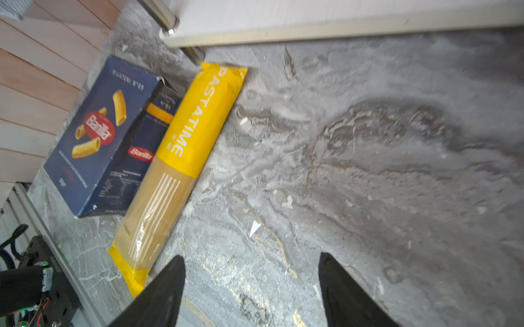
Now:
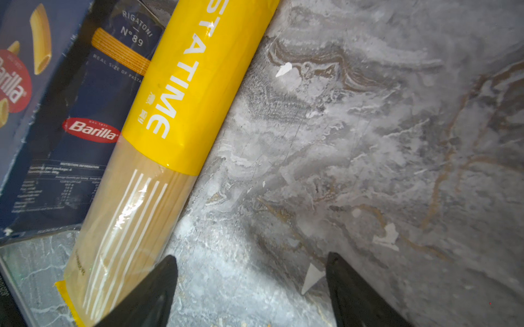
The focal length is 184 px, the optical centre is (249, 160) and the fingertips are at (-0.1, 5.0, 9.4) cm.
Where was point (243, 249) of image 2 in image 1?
[220, 217]
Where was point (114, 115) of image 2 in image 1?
[151, 145]
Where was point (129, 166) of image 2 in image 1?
[160, 171]
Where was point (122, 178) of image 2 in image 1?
[156, 178]
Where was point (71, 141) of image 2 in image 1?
[130, 159]
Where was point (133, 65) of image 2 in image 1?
[164, 119]
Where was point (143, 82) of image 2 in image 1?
[169, 127]
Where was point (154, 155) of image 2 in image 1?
[174, 165]
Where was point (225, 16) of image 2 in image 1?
[212, 97]
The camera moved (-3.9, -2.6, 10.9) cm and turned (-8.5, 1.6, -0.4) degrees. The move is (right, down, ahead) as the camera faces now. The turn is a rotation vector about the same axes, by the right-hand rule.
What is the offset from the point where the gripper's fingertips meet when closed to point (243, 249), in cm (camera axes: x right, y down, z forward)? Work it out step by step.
In image 1: (220, 217)
Lens distortion: small
With the camera's turn undone = (220, 217) rotated by (8.5, -1.6, 0.4) degrees = (215, 188)
Parallax in y = 188 - 249 = -61 px
Pixels from centre = 188 - 160 = 28 px
Depth = (focal length * move down - pixels from centre * move ahead) / parallax = (184 * (-2.6) - 28 * 10.9) / (-61) = (-478.4 - 305.2) / (-61) = -783.6 / (-61) = 12.8 cm
Right of the camera ~ -0.4 cm
Down from the camera ~ 5.9 cm
Offset = (right, down, depth) - fingertips = (-0.4, 5.9, 12.8) - (-0.1, 5.0, 9.4) = (-0.3, 0.9, 3.4) cm
Would the fingertips close on that exact spot? no
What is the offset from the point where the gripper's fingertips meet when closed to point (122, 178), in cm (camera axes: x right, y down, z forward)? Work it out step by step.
In image 1: (156, 178)
Lens distortion: small
With the camera's turn undone = (156, 178) rotated by (8.5, -1.6, 0.4) degrees = (150, 150)
Parallax in x = 150 - 122 = 28 px
Pixels from centre = 150 - 249 = -99 px
Depth = (focal length * move right - pixels from centre * move ahead) / parallax = (184 * (-3.9) - (-99) * 10.9) / 28 = (-717.6 - (-1079.1)) / 28 = 361.5 / 28 = 12.9 cm
Right of the camera = (x - centre x) * depth / focal length = (122 - 249) * 12.9 / 184 = -8.9 cm
Down from the camera = (y - centre y) * depth / focal length = (178 - 160) * 12.9 / 184 = 1.3 cm
Offset = (right, down, depth) - fingertips = (-8.9, 1.3, 12.9) - (-0.1, 5.0, 9.4) = (-8.8, -3.7, 3.5) cm
Would the fingertips close on that exact spot? no
